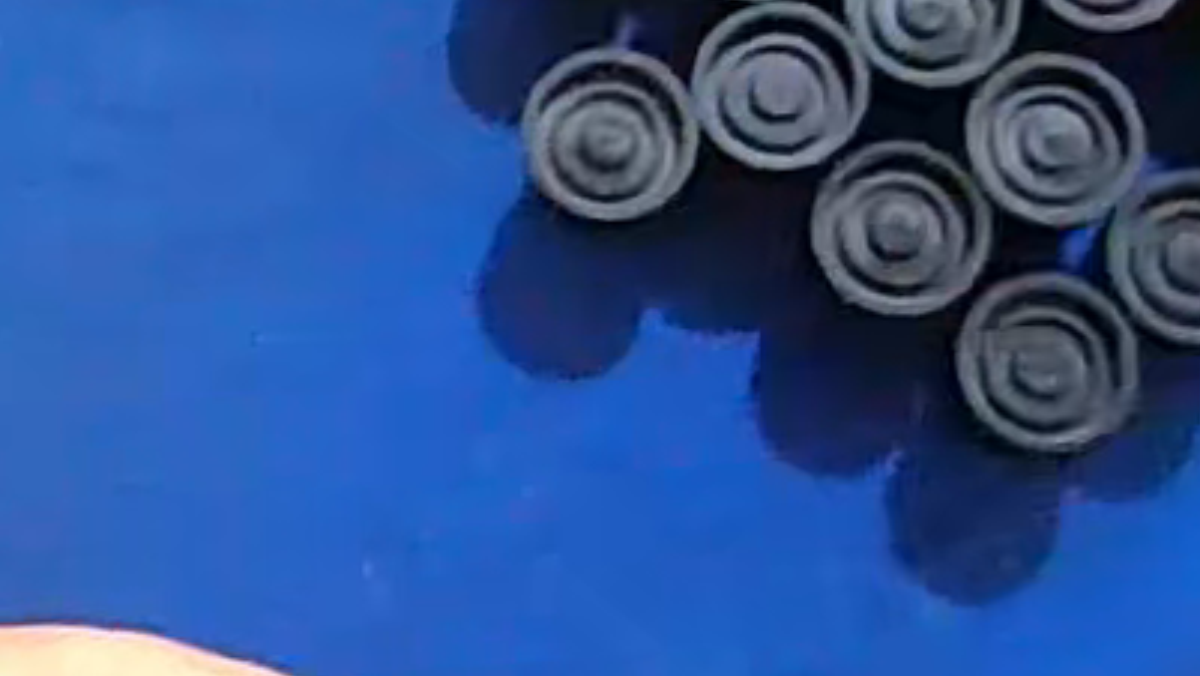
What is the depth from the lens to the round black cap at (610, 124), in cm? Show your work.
Edge pixels: (520, 135), (700, 135)
Real size parallel to the image plane: about 3.8 cm
Size in the image = 700 - 520 = 180 px
Focal length: about 1860 px
Depth = focal length * real size / size in the image = 1860 * 3.8 / 180 = 39.3 cm
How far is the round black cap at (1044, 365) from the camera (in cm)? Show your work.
Edge pixels: (951, 364), (1140, 364)
Real size parallel to the image plane: about 3.7 cm
Size in the image = 1140 - 951 = 189 px
Depth = focal length * real size / size in the image = 1860 * 3.7 / 189 = 36.4 cm
